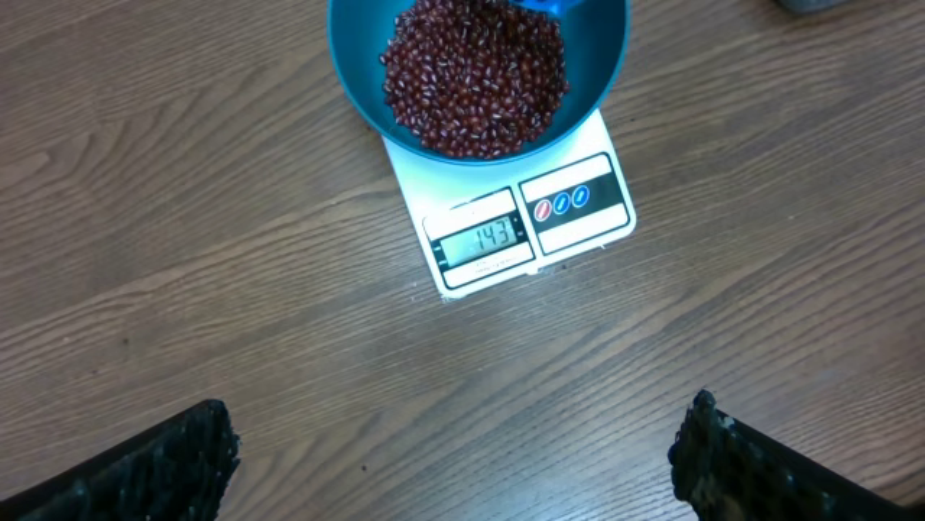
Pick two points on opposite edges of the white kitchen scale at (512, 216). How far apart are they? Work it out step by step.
Actual size ≈ 15.2 cm
Opposite edges: (413, 221), (615, 154)
Size in the image = √((615 − 413)² + (221 − 154)²) = 213 px
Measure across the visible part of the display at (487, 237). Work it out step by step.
Actual size ≈ 5.2 cm
Opposite edges: (444, 254), (512, 228)
Size in the image = √((512 − 444)² + (254 − 228)²) = 73 px
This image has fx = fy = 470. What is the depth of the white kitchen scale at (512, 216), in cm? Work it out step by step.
Depth = focal length × actual size ÷ size in the image = 470 × 15.2 ÷ 213 = 33.5 cm
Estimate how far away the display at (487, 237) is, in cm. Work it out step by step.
Depth = focal length × actual size ÷ size in the image = 470 × 5.2 ÷ 73 = 33.5 cm
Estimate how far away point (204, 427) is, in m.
0.09
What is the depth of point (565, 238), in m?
0.34
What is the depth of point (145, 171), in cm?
36.4
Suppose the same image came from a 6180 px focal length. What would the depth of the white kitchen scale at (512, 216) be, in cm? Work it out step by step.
Depth = focal length × actual size ÷ size in the image = 6180 × 15.2 ÷ 213 = 441.0 cm
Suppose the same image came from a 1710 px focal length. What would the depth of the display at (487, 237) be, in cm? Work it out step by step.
Depth = focal length × actual size ÷ size in the image = 1710 × 5.2 ÷ 73 = 121.8 cm
